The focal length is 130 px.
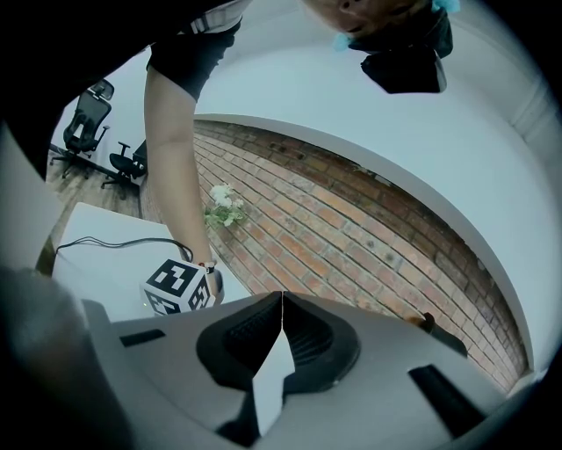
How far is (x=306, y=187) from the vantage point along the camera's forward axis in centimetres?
52.8

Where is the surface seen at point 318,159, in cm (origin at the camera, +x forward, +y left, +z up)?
(53.4, -16.4, 28.4)

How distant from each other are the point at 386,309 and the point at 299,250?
1.243 feet

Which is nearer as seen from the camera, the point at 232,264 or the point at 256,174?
the point at 232,264

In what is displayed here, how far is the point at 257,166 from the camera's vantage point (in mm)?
649

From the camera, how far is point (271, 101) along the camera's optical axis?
0.543 meters

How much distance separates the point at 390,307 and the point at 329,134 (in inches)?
24.69

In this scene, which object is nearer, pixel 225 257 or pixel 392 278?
pixel 392 278

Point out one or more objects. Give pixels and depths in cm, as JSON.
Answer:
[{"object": "brick wall", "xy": [351, 220], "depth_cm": 44.0}]

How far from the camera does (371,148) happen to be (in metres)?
0.329

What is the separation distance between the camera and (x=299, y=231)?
1.641ft

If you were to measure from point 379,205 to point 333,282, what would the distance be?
32.2 cm

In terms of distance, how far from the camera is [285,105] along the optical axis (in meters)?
0.496

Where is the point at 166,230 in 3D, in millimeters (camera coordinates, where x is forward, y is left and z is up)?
(456, 480, -26)

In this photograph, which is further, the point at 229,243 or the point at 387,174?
the point at 229,243

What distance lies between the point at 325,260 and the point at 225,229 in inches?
18.89

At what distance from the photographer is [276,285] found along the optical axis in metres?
0.490

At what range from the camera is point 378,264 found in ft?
1.239
